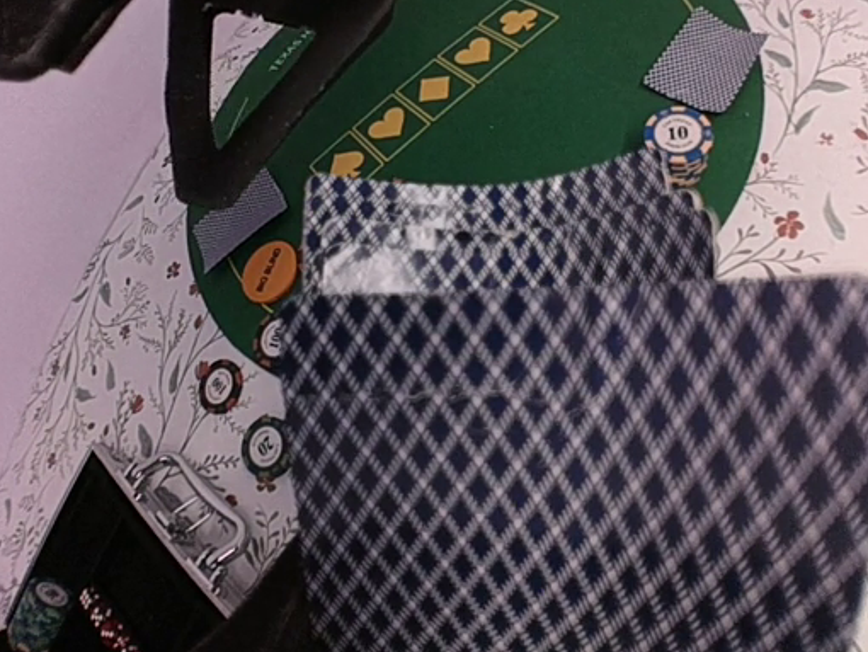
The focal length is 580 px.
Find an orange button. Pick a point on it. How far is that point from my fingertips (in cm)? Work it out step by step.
Where the fingertips would meet: at (474, 534), depth ≈ 9.4 cm
Orange button: at (269, 273), depth ≈ 39.8 cm
Forward = object depth - fingertip depth = 39.8 - 9.4 = 30.4 cm
Right of the fingertips ≈ -14.5 cm
Down from the fingertips ≈ -2.9 cm
Straight-line distance = √(forward² + right² + down²) = √(30.4² + (-14.5)² + (-2.9)²) = 33.8 cm
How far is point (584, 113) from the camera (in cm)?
38.0
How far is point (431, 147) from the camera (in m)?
0.409
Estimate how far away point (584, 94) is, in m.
0.387
